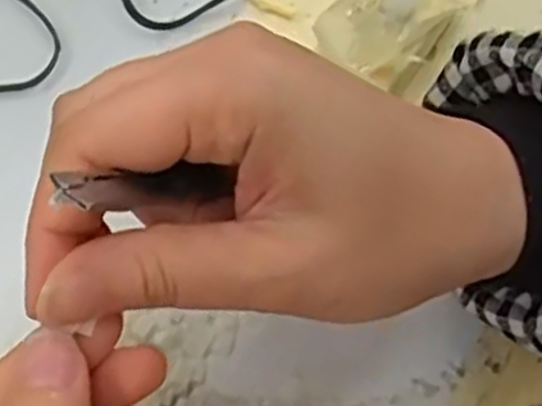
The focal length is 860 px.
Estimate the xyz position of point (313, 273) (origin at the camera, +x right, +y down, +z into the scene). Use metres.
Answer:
(0.009, 0.016, 0.198)

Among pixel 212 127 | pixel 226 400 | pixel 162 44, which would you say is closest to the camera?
pixel 212 127

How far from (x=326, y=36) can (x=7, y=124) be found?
0.118 metres

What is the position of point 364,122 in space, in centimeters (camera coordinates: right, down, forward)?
(2.0, -1.8, 19.2)

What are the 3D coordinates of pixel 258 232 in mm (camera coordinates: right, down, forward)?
(-3, 7, 199)

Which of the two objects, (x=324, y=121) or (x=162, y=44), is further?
(x=162, y=44)

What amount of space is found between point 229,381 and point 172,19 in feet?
0.471

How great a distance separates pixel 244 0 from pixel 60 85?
0.268 feet

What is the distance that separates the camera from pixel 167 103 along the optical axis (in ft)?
0.618

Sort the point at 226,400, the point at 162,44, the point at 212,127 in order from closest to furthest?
the point at 212,127 → the point at 226,400 → the point at 162,44

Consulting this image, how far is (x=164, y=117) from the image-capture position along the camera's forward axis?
0.189m

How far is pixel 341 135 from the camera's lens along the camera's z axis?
0.191 meters

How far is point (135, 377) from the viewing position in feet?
0.666

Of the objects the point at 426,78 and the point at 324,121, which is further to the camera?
the point at 426,78

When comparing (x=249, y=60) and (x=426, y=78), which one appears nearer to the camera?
(x=249, y=60)

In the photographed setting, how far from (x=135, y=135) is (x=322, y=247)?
0.162 feet

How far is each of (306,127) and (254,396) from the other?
0.374 ft

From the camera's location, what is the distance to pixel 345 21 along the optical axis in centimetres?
30.0

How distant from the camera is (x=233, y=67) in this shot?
187 millimetres

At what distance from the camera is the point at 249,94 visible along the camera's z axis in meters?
0.186

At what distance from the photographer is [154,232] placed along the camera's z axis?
19.6 cm

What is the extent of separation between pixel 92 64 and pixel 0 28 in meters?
0.039

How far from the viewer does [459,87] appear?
0.260 metres
